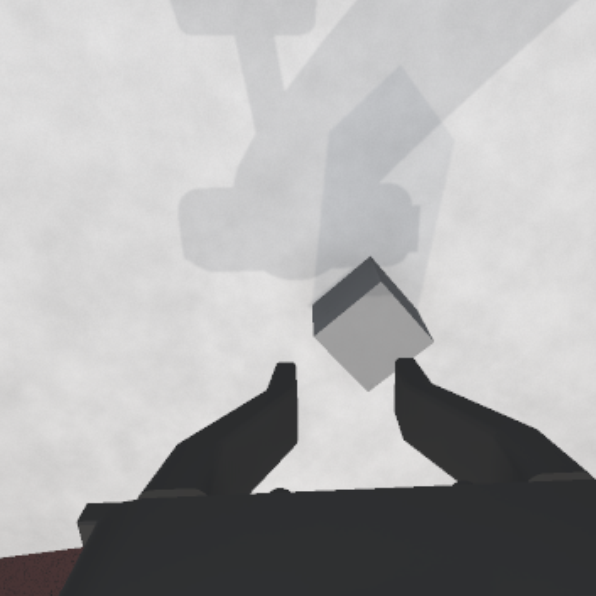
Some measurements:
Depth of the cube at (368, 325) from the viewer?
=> 27.5 cm
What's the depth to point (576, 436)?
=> 35.4 cm
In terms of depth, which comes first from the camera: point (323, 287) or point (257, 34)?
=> point (257, 34)
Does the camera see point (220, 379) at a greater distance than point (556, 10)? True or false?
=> true
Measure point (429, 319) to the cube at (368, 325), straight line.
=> 6.7 cm
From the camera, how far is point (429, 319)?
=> 32.4 cm
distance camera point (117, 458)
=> 36.3 cm
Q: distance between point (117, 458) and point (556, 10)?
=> 37.2 cm
